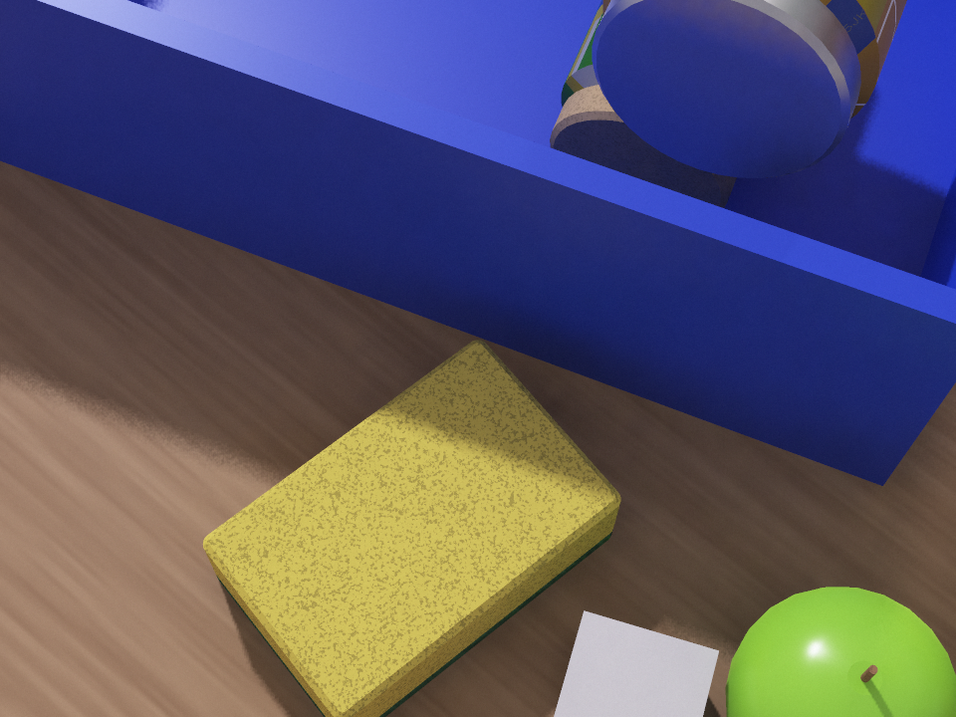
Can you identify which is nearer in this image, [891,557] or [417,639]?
[417,639]

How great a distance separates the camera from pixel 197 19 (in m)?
0.618

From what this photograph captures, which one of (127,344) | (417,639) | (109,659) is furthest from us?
(127,344)

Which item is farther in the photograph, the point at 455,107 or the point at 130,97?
the point at 455,107

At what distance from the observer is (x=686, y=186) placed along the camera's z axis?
54.8 cm

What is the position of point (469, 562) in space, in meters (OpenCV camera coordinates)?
(-0.003, 0.061, 0.501)

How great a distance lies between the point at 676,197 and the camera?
456 millimetres

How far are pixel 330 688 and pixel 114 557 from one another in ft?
0.317

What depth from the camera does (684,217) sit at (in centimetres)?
45.4

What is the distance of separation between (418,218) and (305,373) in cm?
8.4

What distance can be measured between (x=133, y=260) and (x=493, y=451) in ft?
0.507

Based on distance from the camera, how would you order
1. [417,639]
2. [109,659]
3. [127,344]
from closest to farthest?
[417,639] → [109,659] → [127,344]

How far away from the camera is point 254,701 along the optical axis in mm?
519

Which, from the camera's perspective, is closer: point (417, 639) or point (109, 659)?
point (417, 639)

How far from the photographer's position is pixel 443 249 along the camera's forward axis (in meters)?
0.521

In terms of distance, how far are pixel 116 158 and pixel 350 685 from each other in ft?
0.642

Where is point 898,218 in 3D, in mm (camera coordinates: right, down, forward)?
(148, -49, 587)

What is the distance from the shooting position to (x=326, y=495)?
0.509m

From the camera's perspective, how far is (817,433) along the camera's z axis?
1.753 feet

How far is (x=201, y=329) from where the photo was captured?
570mm

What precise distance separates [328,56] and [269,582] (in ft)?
0.695

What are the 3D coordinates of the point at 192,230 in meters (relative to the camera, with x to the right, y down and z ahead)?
(-0.100, -0.045, 0.585)

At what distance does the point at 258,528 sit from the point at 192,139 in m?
0.123
